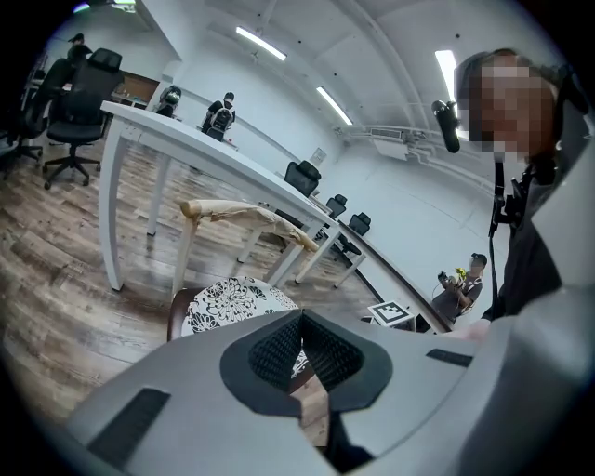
**Distance from camera to the cushion at (231, 302): does it exceed 0.9 m?**
Nope

**How far is the spot at (384, 152) from where the picture was taken in meters? Leave out the unit.**
3.00

**How far would I have to move to get from the spot at (345, 130) to the seat at (178, 312) in a straight line in meters? Leave out the unit.**
5.36

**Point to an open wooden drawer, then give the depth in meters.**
Not in this picture

**Check whether the distance from the camera to the spot at (412, 166) is below 6 m.**
Yep

**If I drew a straight line from the spot at (204, 177) to the long white desk at (186, 139), how long would it be in meters? Leave out the unit.**
2.61

